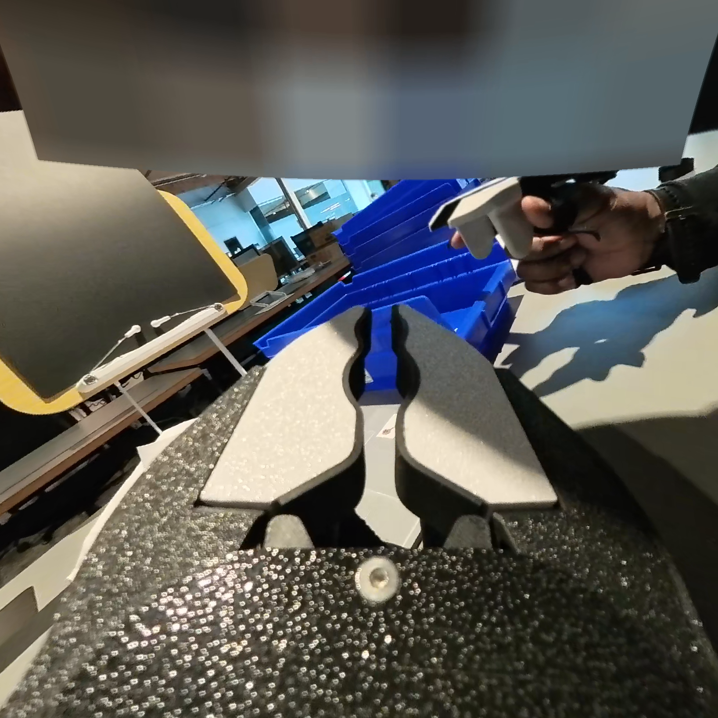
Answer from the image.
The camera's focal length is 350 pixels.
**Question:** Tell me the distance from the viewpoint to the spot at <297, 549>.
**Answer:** 55 millimetres

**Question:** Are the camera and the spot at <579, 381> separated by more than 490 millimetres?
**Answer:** no

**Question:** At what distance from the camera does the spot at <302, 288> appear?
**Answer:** 2112 millimetres

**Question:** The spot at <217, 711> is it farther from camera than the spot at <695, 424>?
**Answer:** no

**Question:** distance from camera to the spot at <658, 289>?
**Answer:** 316 millimetres

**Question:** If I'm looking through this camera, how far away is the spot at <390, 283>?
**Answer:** 558 millimetres

